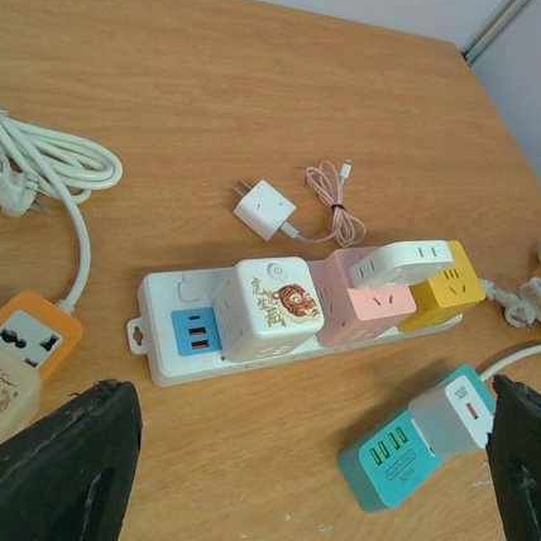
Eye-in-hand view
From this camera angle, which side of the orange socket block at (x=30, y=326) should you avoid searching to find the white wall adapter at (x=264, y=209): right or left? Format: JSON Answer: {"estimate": "left"}
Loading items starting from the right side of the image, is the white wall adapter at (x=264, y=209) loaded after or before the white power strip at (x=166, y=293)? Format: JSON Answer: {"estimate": "before"}
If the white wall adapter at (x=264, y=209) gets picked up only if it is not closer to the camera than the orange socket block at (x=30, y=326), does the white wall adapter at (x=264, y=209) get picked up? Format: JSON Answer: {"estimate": "yes"}
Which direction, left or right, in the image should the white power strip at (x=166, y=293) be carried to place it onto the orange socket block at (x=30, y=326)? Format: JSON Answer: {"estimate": "left"}
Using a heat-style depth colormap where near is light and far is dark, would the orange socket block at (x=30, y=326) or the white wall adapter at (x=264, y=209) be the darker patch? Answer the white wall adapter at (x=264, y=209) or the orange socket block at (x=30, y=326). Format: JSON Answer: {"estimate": "the white wall adapter"}
